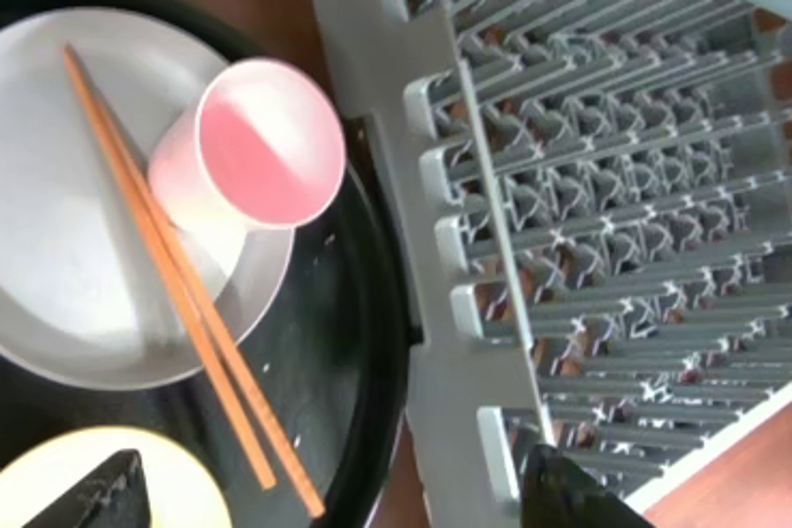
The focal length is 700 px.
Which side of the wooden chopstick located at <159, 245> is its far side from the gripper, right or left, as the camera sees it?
left
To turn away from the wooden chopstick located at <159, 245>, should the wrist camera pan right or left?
right
